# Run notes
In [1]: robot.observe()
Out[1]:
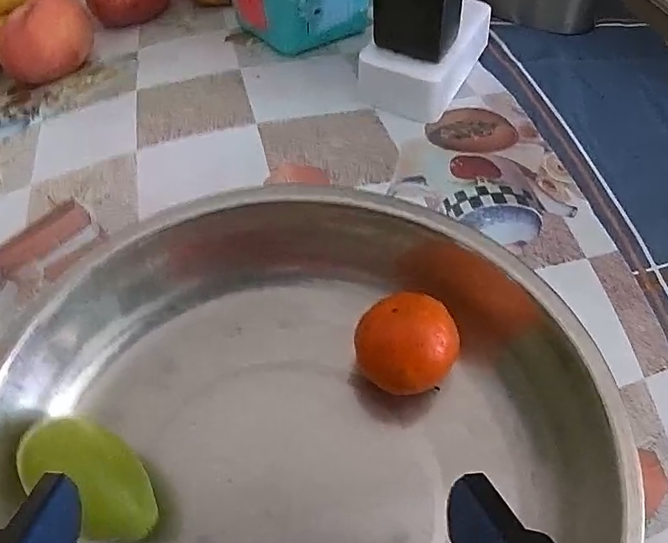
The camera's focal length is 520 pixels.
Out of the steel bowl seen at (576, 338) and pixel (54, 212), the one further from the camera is pixel (54, 212).
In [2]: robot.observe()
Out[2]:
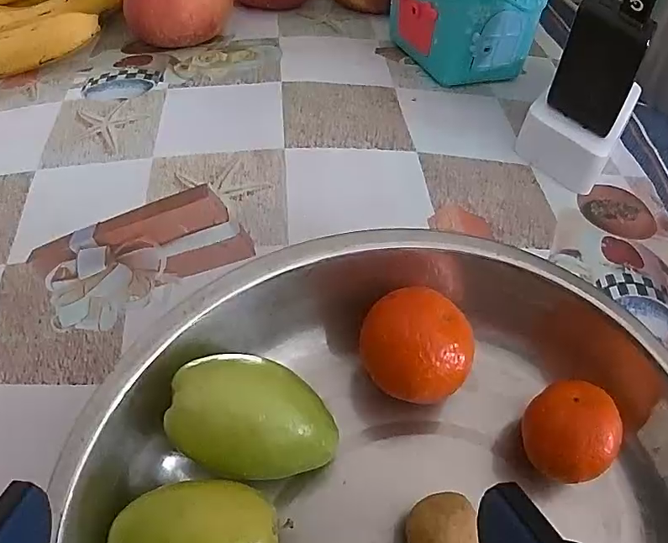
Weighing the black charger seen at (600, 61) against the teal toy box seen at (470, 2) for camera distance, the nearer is the black charger.
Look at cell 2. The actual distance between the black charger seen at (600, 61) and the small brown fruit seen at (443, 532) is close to 21.6 centimeters.
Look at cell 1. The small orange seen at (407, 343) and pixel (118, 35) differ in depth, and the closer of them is the small orange seen at (407, 343).
